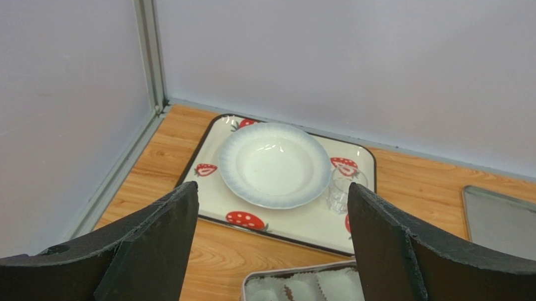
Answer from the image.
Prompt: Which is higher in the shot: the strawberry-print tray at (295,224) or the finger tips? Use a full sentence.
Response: The finger tips are higher in the shot.

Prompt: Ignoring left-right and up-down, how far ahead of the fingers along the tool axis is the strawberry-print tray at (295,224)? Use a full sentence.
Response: Along the tool axis, the strawberry-print tray at (295,224) sits beyond the tool tip by 7.1 in.

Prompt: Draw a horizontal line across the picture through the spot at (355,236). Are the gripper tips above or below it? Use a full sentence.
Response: The gripper tips appear above the spot at (355,236) in the picture.

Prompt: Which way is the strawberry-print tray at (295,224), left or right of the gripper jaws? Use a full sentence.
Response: From the hand's current position, the strawberry-print tray at (295,224) is to the right.

